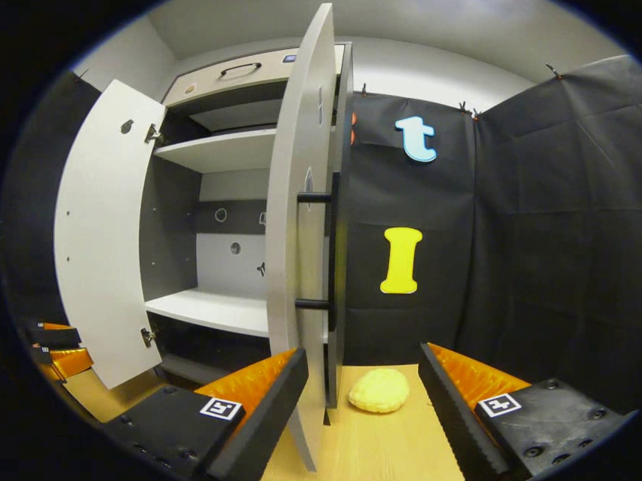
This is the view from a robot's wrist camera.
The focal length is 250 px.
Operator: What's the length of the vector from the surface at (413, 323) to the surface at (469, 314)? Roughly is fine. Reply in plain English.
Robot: ~10 in
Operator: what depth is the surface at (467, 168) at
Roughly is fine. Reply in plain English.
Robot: That's 36 in.
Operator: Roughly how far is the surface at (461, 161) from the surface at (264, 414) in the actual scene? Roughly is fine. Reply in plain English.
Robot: Approximately 46 in.
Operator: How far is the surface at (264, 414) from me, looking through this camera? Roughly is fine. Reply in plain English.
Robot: It's about 3 in away.
